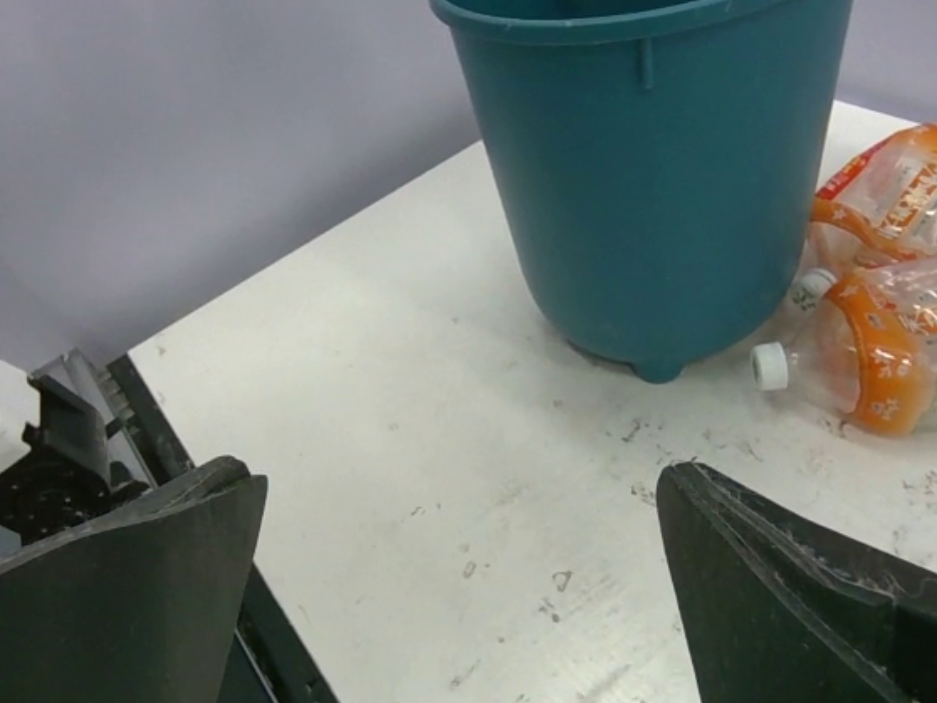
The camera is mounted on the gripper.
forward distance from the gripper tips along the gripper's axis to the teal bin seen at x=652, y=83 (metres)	0.250
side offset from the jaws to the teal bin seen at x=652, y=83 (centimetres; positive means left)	-9.0
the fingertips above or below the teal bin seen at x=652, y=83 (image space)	below
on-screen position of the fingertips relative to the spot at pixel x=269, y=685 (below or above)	above
